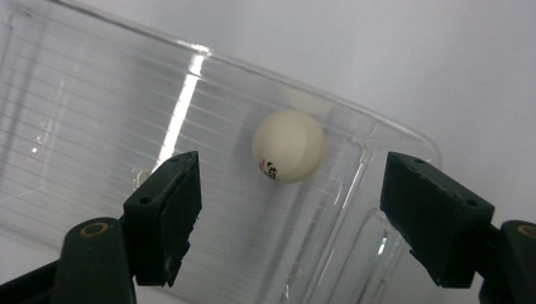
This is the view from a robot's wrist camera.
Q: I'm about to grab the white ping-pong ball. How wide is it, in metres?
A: 0.04
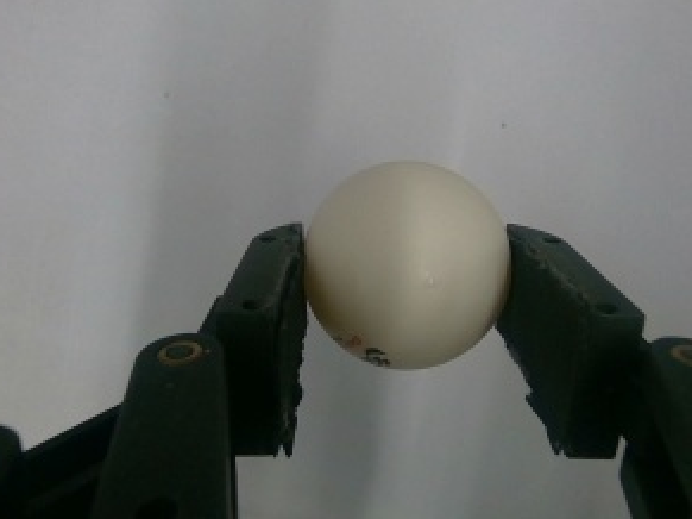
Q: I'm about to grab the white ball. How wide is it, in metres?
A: 0.03
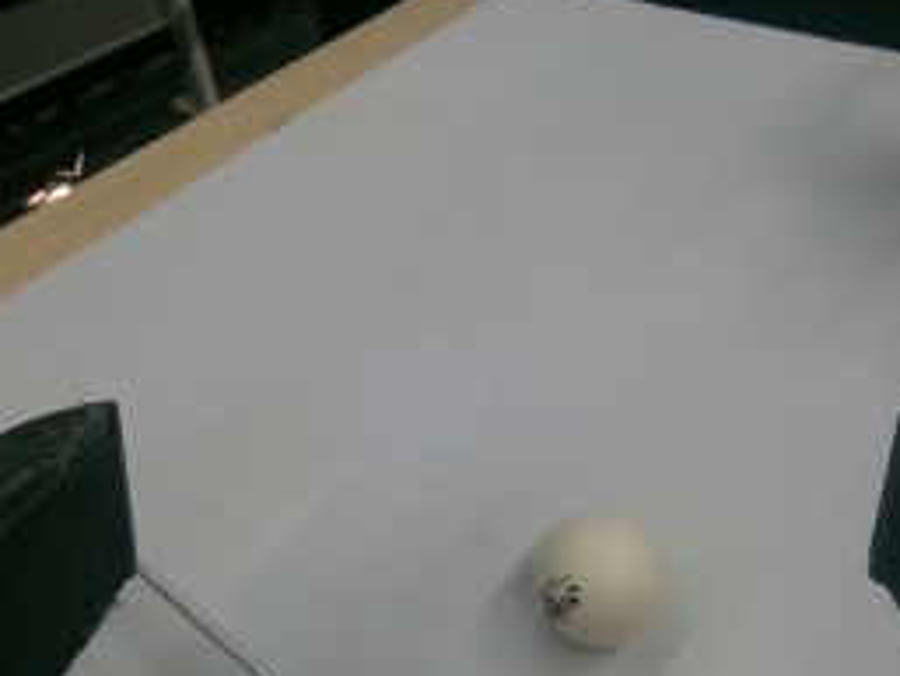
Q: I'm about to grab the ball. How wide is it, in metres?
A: 0.04
